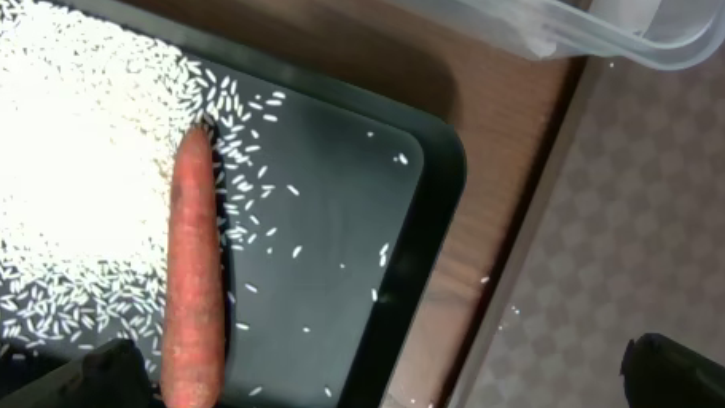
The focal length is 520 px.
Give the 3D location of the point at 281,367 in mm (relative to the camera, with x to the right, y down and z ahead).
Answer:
(-41, 82, 265)

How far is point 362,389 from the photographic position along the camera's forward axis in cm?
26.0

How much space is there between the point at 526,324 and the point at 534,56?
0.138 metres

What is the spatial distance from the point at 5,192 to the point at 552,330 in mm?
276

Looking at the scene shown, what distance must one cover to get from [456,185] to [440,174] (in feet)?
0.080

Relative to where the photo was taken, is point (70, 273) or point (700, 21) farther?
point (70, 273)

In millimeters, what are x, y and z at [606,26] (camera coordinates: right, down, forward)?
(75, -55, 154)

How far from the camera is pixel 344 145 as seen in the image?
0.818ft

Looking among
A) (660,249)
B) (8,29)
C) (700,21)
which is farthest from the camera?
(660,249)

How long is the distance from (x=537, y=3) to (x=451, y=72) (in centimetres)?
9.8

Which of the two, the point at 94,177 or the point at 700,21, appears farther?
the point at 94,177

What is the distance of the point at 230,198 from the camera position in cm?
24.9

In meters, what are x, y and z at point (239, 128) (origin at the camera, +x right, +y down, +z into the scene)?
(-0.057, -0.036, 0.244)

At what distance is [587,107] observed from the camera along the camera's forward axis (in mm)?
255

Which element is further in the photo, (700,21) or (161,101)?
(161,101)

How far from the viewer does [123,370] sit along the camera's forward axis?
0.092 meters

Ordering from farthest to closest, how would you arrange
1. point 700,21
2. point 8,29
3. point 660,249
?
point 660,249 → point 8,29 → point 700,21

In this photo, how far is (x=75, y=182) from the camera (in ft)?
0.798

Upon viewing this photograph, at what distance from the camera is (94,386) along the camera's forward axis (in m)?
0.083

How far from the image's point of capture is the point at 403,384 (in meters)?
0.275

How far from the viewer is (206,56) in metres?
0.238

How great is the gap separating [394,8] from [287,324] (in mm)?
163

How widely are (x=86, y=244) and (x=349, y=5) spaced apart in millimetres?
167
